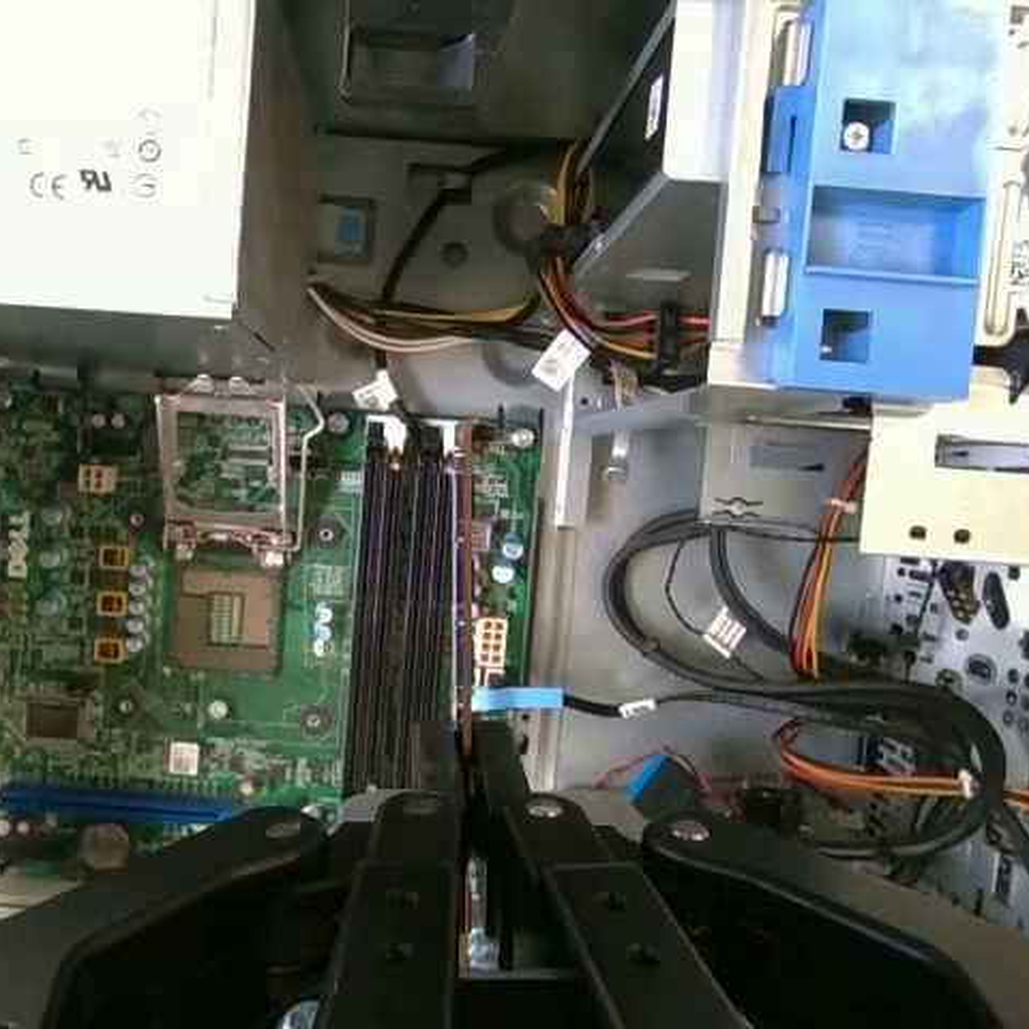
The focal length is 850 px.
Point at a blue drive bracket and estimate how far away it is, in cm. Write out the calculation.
Pixel: (886, 101)
Edges: (762, 180), (986, 203)
Size in pixels = √((986 - 762)² + (203 - 180)²) = 225 px
Physical size ≈ 4.6 cm
Depth = focal length · physical size / size in pixels = 850 · 4.6 / 225 = 17.4 cm
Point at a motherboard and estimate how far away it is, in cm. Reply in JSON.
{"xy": [157, 558], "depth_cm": 33.3}
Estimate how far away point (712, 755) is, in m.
0.352
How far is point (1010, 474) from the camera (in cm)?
18.8
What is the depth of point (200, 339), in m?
0.226
